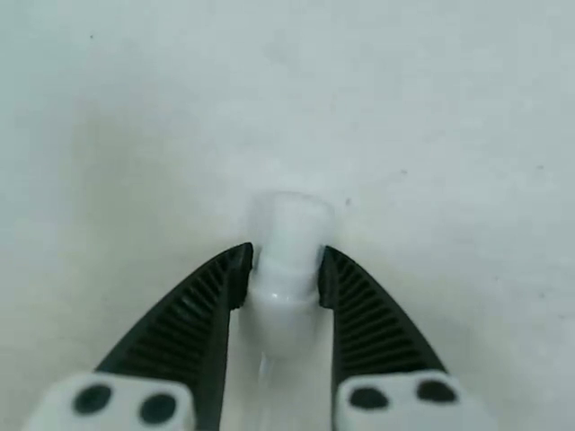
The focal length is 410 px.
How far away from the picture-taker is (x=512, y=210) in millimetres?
131

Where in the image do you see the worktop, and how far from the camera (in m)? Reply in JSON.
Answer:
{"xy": [135, 108], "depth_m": 0.143}

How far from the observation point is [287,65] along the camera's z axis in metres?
0.128

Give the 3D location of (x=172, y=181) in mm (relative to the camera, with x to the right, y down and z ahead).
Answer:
(-41, -11, 149)

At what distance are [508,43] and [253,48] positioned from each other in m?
0.075

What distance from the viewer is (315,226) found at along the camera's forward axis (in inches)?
5.38

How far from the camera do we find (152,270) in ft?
0.532

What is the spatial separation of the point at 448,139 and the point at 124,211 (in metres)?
0.118

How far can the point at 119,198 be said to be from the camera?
15.5cm

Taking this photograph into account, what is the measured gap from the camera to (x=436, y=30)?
12.0 cm

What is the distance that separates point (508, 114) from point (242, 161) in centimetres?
8.5

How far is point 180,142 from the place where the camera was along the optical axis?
0.473ft

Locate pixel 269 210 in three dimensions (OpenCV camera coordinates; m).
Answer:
(-0.005, 0.000, 0.145)

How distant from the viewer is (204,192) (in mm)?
148

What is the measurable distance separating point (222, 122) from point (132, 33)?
0.040 m
